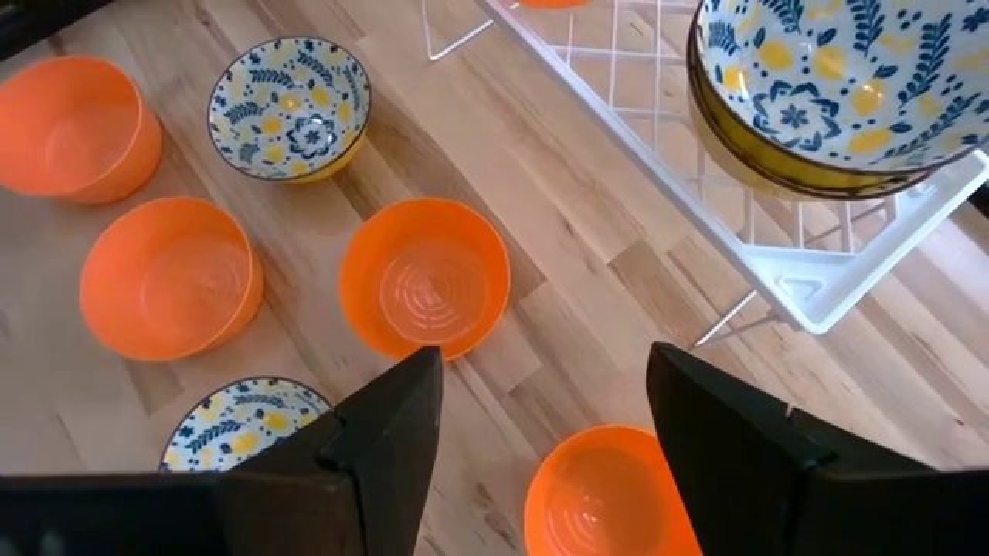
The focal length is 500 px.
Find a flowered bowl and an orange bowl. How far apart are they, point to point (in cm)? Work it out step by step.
Flowered bowl: at (249, 416), depth ≈ 35.1 cm
Orange bowl: at (424, 272), depth ≈ 39.6 cm
Offset across the image ≈ 15.4 cm
Depth offset = 39.6 - 35.1 = 4.5 cm
Distance = √(offset across the image² + depth offset²) = √(15.4² + 4.5²) = 16.0 cm
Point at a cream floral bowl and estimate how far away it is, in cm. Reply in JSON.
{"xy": [850, 77], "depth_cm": 23.8}
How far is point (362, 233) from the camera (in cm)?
36.3
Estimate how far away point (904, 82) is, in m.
0.225
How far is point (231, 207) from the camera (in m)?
0.415
